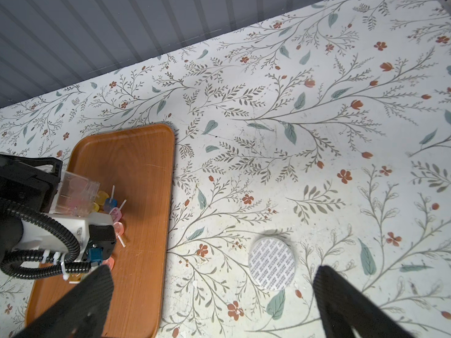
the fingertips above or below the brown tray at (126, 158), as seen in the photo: below
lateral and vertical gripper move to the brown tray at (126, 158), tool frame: left by 6.4 inches, then down by 2.9 inches
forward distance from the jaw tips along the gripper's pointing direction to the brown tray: 10.5 inches
